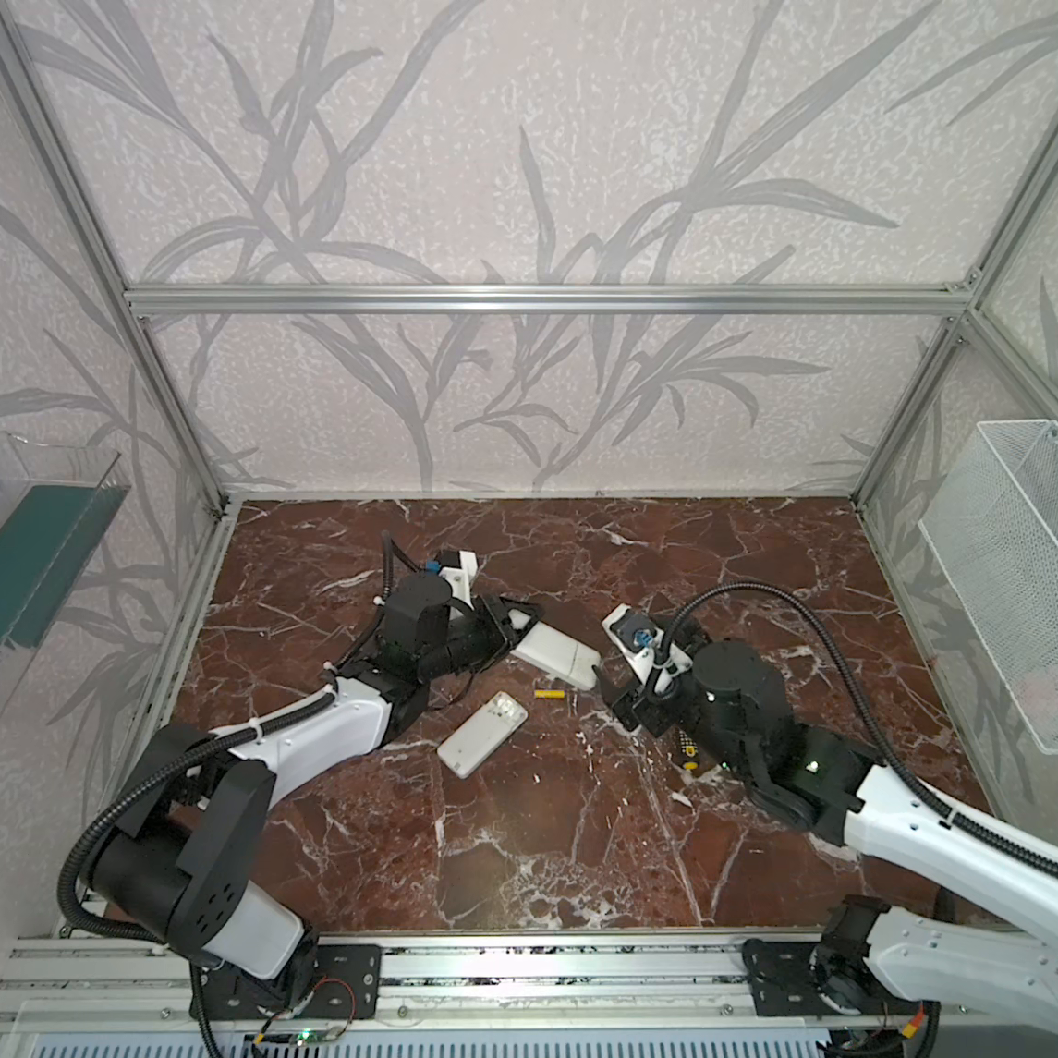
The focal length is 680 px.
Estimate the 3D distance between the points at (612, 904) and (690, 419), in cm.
76.8
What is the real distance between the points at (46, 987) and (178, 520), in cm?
68.8
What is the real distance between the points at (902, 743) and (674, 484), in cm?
56.9
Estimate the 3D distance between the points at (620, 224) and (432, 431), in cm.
45.6
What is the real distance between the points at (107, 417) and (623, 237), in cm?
77.0
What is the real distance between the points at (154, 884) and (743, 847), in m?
0.682
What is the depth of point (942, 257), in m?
0.947
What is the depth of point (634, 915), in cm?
80.5
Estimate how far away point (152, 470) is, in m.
1.088
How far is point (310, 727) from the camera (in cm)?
55.5
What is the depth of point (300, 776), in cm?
54.8
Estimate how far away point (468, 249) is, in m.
0.945
